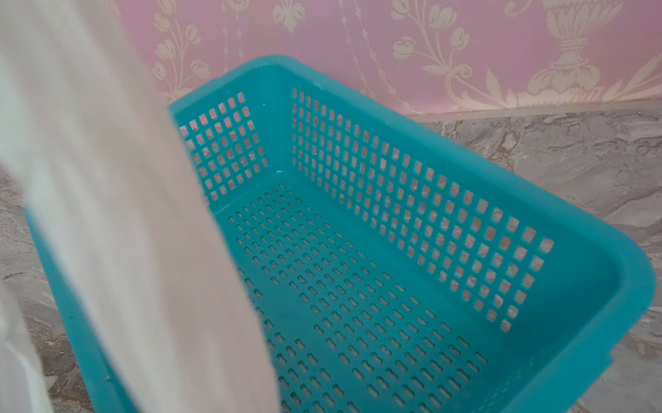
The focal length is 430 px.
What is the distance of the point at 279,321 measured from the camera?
1.122ft

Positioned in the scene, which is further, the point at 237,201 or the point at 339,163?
the point at 237,201

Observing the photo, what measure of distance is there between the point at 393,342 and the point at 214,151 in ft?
0.770

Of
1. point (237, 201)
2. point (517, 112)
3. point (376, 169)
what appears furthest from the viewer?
point (517, 112)

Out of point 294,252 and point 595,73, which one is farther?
point 595,73

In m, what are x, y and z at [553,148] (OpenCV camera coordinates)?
(0.206, -0.048, 0.451)

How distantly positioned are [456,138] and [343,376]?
272mm

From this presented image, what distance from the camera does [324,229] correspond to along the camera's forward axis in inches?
15.89

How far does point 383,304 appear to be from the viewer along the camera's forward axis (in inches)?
13.62

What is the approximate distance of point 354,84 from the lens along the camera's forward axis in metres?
0.517

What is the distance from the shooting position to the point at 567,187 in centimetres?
41.5

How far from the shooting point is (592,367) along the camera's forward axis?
19.7 centimetres

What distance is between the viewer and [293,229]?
40.9 cm

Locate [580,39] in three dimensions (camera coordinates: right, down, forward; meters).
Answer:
(0.234, -0.147, 0.471)

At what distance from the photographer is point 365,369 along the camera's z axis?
1.015ft

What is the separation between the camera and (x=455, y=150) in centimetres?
29.9

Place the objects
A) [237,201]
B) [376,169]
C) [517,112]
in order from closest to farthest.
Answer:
[376,169] → [237,201] → [517,112]

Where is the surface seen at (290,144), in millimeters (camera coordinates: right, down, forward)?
(-43, -57, 441)

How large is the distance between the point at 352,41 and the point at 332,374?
330mm

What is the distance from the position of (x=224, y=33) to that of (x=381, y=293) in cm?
32.5

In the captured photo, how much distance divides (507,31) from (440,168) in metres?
0.233

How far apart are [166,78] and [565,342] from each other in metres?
0.492

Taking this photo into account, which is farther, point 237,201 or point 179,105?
point 237,201
